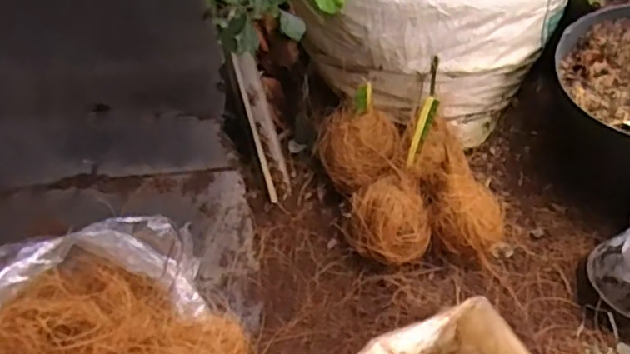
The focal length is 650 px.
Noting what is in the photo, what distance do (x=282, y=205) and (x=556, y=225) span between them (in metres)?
0.337

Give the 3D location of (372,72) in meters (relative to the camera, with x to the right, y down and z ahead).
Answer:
(0.071, -0.126, 0.796)

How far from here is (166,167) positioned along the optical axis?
811 mm

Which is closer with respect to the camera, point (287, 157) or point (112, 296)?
point (112, 296)

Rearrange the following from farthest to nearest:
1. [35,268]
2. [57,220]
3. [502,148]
[502,148] → [57,220] → [35,268]

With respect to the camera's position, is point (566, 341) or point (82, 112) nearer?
point (566, 341)

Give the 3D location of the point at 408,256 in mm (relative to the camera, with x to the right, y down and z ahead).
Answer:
(106, 91, 729)

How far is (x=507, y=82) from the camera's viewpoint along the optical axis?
82.1 cm

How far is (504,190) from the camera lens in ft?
2.681

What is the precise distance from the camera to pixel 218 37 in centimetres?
70.1

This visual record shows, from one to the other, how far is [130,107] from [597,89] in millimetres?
552

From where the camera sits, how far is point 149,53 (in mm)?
720

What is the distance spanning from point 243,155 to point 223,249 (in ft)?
0.393

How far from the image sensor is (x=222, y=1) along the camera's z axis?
71.4 centimetres

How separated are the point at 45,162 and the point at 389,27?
1.376 feet

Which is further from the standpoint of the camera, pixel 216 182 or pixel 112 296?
pixel 216 182

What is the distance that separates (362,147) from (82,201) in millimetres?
326

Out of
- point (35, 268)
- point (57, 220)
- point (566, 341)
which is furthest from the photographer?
point (57, 220)

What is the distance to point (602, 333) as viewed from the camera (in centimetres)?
68.1

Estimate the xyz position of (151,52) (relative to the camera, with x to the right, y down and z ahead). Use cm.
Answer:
(-16.9, -13.0, 71.7)

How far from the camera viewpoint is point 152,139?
2.639 feet

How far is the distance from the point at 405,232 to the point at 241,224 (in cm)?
19.6

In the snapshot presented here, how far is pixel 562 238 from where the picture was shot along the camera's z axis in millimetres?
754
